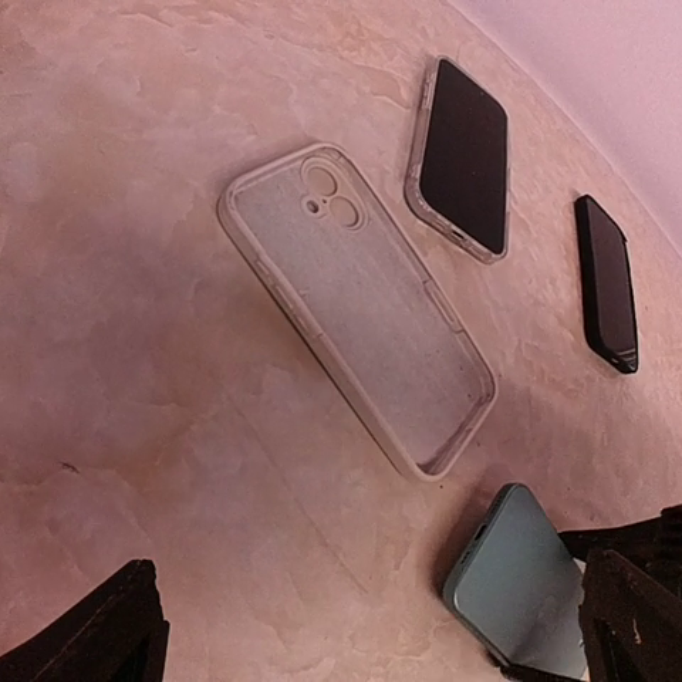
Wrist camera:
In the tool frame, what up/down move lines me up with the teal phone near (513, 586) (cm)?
It's 10.7 centimeters down.
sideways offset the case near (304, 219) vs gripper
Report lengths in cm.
I'd say 2.7 centimeters left.
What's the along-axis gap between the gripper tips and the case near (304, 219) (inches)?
Estimated 6.0 inches.
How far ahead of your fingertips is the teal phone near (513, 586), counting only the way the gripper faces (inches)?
Still 2.9 inches.
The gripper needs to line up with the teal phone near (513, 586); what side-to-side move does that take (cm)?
6.9 centimeters right or so.
